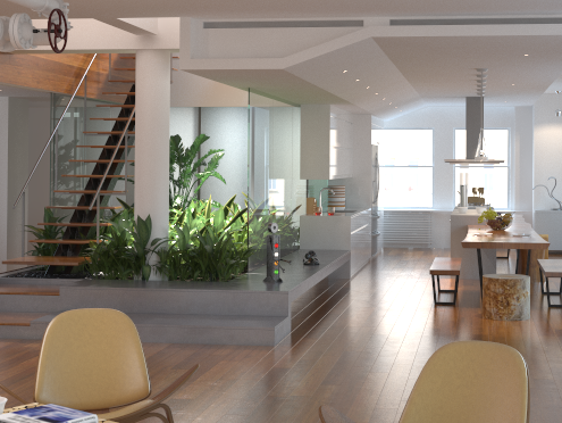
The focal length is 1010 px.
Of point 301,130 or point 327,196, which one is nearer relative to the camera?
point 301,130

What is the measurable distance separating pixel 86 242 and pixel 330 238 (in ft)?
12.4

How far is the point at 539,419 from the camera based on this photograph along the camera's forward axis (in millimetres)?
5887

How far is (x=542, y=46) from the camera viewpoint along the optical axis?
860 cm

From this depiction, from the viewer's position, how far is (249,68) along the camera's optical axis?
27.4ft

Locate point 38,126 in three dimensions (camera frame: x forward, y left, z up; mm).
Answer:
(14724, 3484, 1227)

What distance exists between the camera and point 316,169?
13161 millimetres

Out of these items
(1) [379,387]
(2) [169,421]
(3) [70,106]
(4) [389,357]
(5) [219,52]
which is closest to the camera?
(2) [169,421]

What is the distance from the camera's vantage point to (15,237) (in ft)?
45.1

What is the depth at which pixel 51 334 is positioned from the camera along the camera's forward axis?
16.8 feet

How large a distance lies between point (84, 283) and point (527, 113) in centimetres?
1033

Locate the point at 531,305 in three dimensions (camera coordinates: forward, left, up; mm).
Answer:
(10610, -2664, -995)

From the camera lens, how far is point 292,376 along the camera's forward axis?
7.12 meters

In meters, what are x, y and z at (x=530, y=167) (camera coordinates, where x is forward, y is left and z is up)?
(17.48, -4.40, 0.77)

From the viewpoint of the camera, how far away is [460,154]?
1793cm

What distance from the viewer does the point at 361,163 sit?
15.5 meters

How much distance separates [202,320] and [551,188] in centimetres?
990

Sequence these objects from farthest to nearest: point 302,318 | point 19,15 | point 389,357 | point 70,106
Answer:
1. point 70,106
2. point 302,318
3. point 389,357
4. point 19,15

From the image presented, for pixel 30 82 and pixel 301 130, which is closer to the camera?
pixel 30 82

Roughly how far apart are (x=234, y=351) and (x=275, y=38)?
260cm

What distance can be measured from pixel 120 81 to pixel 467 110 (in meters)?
5.45

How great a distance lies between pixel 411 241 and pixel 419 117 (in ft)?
7.31

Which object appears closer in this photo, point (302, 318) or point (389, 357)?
point (389, 357)
